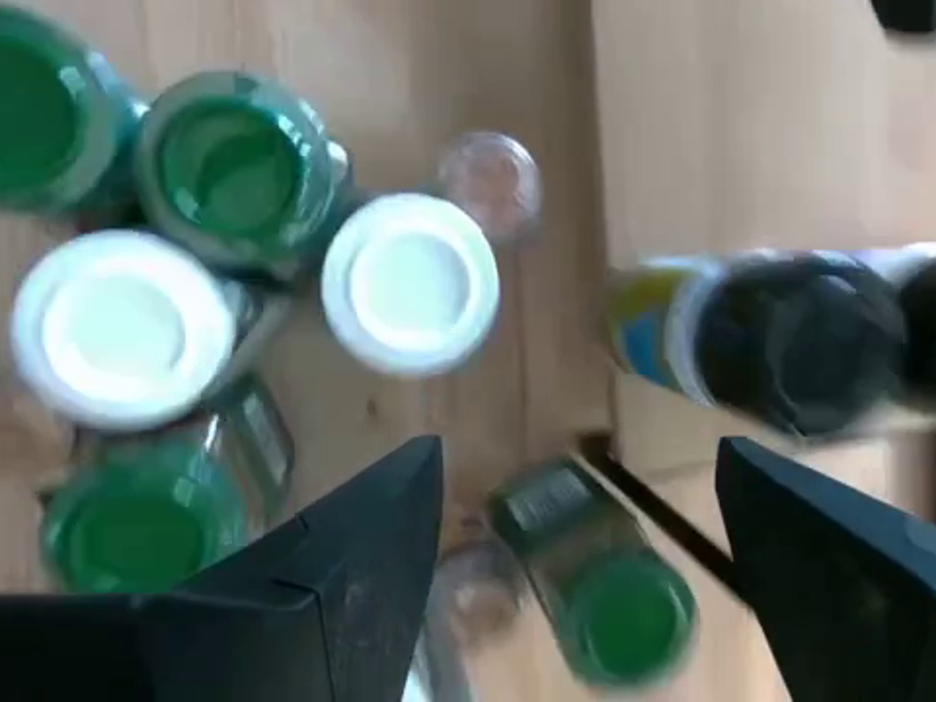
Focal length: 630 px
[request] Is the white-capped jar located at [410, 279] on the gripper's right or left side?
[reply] left
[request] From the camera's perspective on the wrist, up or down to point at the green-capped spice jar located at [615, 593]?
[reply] down
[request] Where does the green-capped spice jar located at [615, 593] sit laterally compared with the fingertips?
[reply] right 1.6 cm
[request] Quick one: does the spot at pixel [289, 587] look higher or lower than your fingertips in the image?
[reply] lower
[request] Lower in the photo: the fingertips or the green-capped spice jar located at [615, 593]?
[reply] the green-capped spice jar located at [615, 593]
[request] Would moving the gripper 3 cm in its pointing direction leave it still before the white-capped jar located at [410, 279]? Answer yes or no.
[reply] yes
